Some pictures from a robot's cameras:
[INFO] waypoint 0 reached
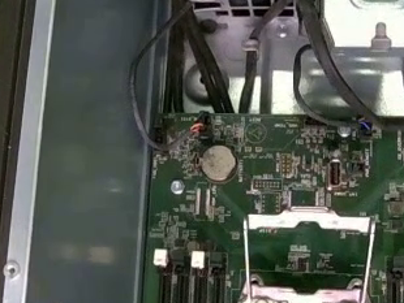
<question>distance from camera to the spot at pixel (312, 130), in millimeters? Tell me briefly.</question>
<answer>Maybe 289 mm.</answer>
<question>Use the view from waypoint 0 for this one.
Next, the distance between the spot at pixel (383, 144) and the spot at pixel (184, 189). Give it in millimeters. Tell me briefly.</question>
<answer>It's about 115 mm.</answer>
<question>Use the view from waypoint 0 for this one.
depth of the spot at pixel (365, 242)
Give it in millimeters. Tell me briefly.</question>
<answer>Depth: 276 mm.</answer>
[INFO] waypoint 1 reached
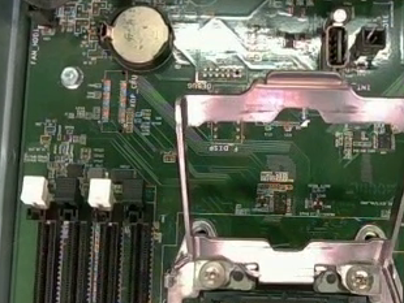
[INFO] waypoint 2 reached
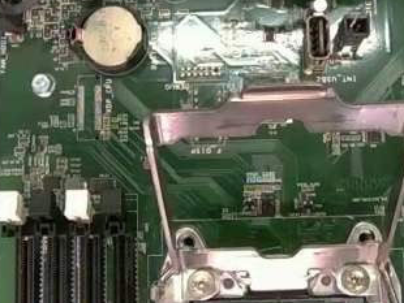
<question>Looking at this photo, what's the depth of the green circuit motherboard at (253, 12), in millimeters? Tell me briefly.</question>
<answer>Around 170 mm.</answer>
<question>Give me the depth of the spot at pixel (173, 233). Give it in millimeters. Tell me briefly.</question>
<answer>Somewhere near 163 mm.</answer>
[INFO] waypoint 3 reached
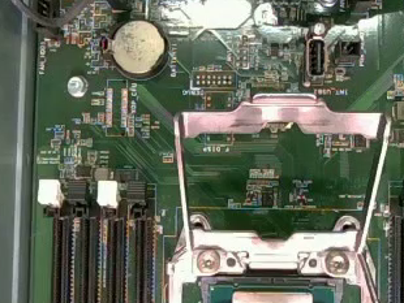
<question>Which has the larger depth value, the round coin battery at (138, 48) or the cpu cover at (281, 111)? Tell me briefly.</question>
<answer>The round coin battery is deeper.</answer>
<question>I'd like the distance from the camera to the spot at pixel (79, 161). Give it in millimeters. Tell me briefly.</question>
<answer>Depth: 198 mm.</answer>
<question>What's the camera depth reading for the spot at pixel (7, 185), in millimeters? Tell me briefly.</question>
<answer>185 mm from the camera.</answer>
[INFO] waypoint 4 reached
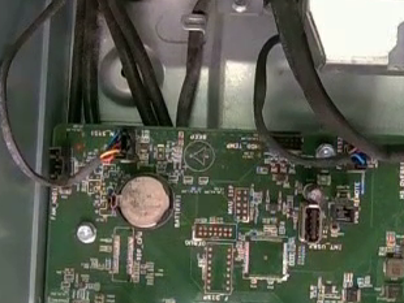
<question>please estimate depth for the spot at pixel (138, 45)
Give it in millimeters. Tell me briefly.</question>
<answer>The depth is 220 mm.</answer>
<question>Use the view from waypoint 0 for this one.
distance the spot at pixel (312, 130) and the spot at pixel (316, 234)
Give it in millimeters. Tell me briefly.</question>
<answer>About 58 mm, straight-line.</answer>
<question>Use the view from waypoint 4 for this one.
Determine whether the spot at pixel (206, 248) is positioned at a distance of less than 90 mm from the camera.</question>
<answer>no</answer>
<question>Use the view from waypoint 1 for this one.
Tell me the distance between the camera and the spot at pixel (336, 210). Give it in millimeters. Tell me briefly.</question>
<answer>Depth: 167 mm.</answer>
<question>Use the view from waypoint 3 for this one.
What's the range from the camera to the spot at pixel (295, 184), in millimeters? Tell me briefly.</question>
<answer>Somewhere near 190 mm.</answer>
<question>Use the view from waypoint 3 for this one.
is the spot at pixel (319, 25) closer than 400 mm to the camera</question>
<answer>yes</answer>
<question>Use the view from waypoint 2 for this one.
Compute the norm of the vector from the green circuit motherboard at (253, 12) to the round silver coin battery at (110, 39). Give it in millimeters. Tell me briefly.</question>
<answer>approx 47 mm</answer>
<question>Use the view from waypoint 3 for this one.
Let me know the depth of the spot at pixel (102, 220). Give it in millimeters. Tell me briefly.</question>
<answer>Somewhere near 190 mm.</answer>
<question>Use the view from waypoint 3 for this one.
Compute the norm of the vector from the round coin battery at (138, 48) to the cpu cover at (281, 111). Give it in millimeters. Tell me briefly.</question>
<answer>roughly 73 mm</answer>
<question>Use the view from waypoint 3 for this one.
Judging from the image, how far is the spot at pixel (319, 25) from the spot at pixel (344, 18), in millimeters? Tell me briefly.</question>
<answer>I'd say 17 mm.</answer>
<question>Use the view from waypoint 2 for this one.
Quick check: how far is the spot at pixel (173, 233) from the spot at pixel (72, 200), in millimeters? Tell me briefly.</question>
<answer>About 33 mm, straight-line.</answer>
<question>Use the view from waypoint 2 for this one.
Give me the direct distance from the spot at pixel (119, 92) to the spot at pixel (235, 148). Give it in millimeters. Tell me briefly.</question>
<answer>They're about 42 mm apart.</answer>
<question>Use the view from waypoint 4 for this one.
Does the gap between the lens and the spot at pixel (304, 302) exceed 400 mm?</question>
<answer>no</answer>
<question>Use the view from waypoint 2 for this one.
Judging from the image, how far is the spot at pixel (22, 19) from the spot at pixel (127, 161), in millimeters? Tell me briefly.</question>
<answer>Close to 60 mm.</answer>
